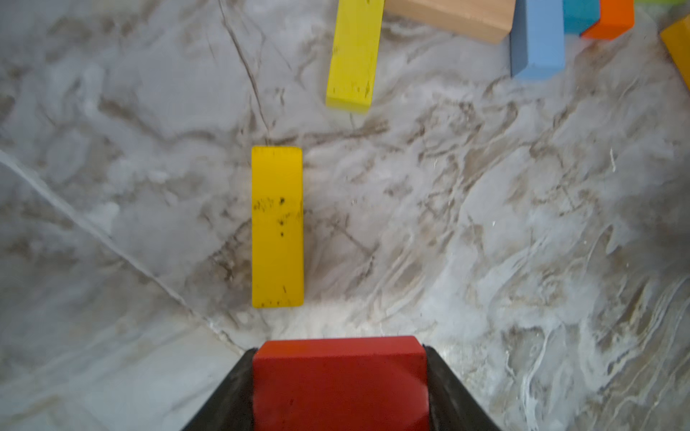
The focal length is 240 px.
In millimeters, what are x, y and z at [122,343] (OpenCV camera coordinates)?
(-131, 67, 145)

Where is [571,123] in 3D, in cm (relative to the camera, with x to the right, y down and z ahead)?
(17.8, -7.3, 18.6)

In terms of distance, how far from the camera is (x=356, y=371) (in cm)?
7.9

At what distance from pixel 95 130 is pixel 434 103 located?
219mm

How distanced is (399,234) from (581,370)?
0.17 m

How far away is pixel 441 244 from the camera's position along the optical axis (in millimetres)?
170

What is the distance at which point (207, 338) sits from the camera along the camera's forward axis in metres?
0.15

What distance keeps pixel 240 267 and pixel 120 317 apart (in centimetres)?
7.4

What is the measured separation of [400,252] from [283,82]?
0.13 meters

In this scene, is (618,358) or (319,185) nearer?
(319,185)

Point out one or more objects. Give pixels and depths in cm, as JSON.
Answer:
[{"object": "red block", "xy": [338, 384], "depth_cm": 7.9}, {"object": "yellow block", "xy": [277, 226], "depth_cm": 14.3}]

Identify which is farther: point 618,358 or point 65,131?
point 618,358

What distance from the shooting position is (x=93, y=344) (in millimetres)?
143

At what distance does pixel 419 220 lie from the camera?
6.65 inches

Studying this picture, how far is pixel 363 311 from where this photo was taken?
16.2 cm

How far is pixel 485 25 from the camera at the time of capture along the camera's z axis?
0.16 metres

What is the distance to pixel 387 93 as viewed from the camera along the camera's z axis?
169 mm

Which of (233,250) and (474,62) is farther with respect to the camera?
(474,62)
